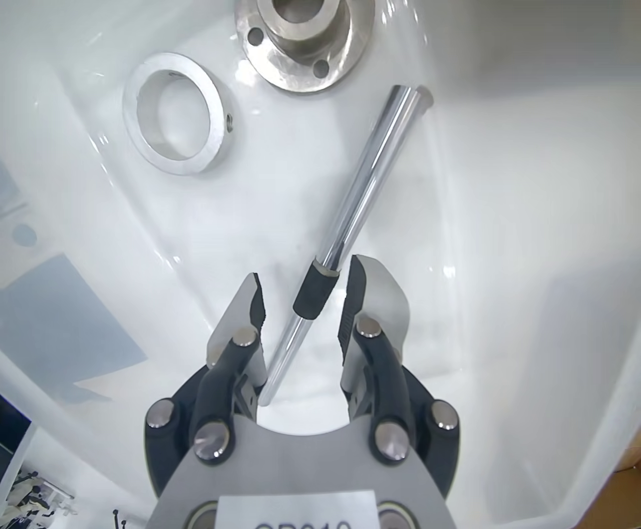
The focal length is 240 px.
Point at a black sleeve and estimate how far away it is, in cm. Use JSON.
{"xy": [316, 292], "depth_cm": 15.1}
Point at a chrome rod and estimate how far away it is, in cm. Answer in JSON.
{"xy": [372, 170], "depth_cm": 12.4}
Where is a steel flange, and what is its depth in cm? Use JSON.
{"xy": [305, 46], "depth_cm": 10.1}
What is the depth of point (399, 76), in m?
0.11
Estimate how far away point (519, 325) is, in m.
0.17
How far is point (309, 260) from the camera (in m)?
0.16
